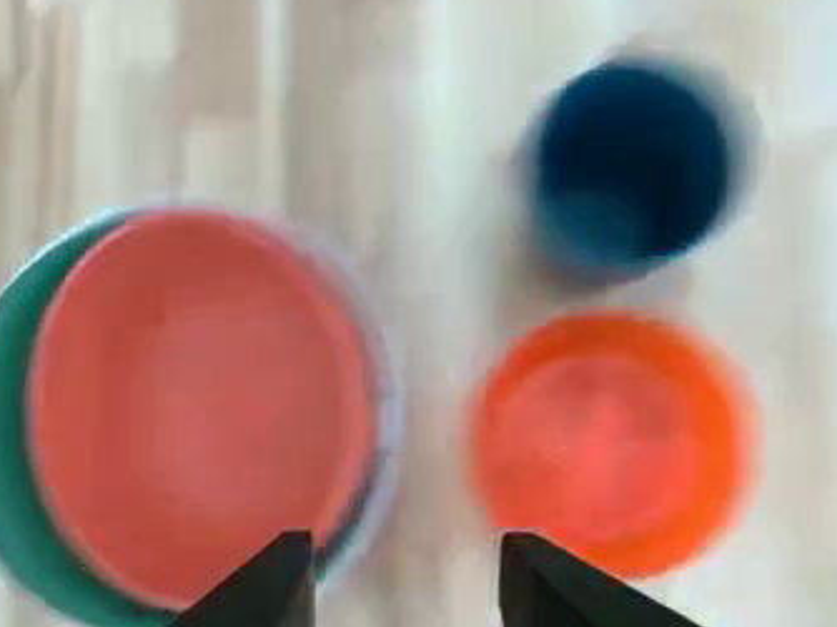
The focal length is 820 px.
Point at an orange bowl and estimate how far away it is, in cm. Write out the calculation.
Position in the image: (612, 405)
Edges: (484, 386), (742, 490)
Size in pixels = √((742 - 484)² + (490 - 386)²) = 278 px
Actual size ≈ 12.1 cm
Depth = focal length × actual size / size in pixels = 820 × 12.1 / 278 = 35.7 cm
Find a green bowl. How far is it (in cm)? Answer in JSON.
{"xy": [43, 565], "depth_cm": 32.8}
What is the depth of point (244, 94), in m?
0.432
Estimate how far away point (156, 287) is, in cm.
33.8
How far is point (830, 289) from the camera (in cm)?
38.7
